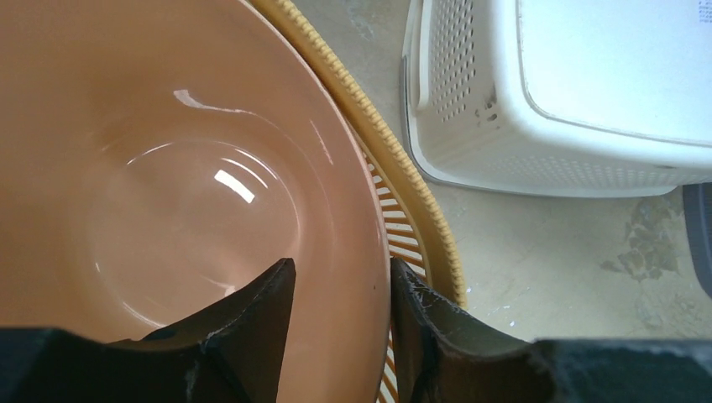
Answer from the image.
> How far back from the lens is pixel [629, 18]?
Estimated at 10.0 inches.
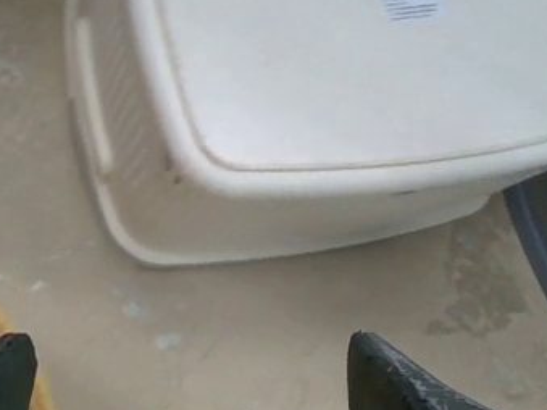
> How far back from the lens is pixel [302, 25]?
Estimated at 16.6 inches.
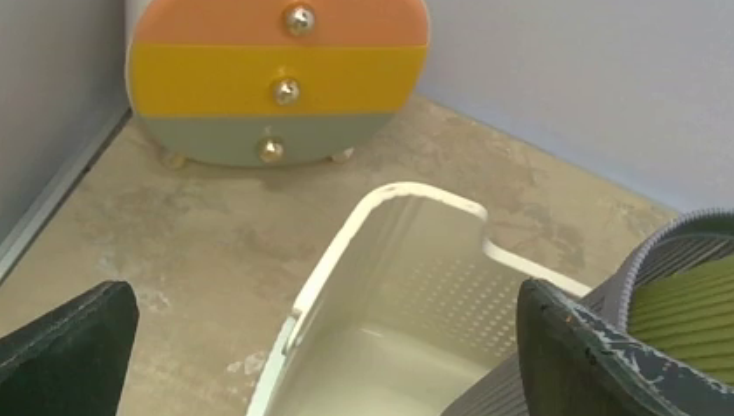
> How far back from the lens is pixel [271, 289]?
Estimated at 25.0 inches.
